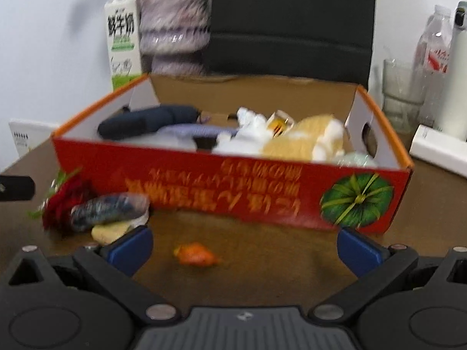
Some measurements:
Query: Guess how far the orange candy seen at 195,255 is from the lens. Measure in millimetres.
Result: 199 millimetres.
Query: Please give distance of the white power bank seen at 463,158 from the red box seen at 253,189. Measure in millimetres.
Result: 295 millimetres.
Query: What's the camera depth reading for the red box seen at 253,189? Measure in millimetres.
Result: 220 millimetres.
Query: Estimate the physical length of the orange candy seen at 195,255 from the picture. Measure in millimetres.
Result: 33 millimetres.
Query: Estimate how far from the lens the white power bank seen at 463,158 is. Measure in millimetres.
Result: 298 millimetres.
